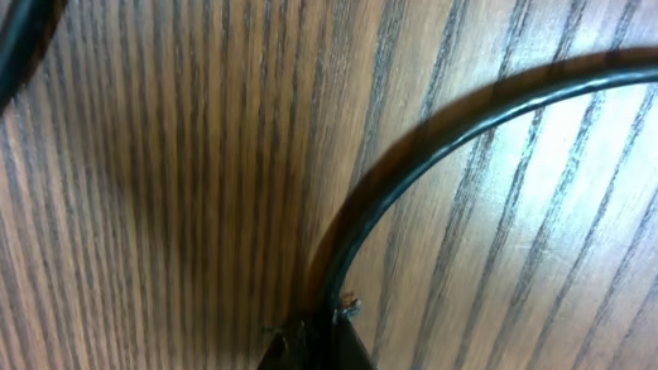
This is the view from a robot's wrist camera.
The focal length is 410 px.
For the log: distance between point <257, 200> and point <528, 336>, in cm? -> It's about 7.4 cm.
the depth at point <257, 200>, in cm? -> Its depth is about 8.2 cm.
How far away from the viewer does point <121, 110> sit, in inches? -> I'd say 2.9 in.
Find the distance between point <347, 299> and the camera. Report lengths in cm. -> Maybe 9.3 cm.
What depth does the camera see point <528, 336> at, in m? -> 0.100 m from the camera.
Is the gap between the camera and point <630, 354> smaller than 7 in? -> yes
